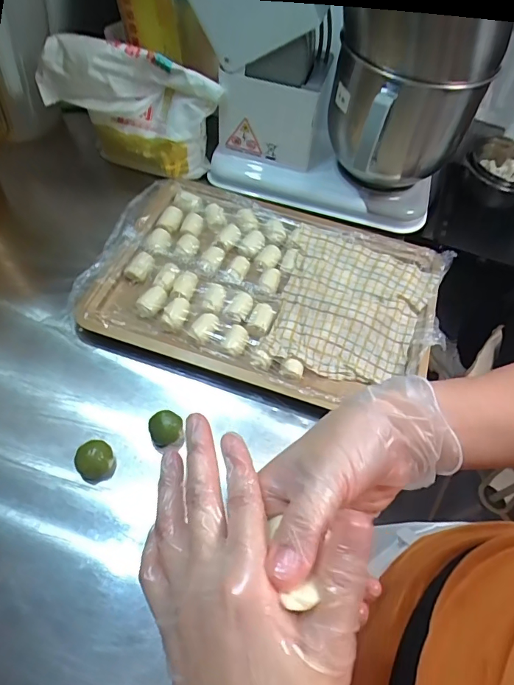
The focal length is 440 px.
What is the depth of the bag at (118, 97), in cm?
74.2
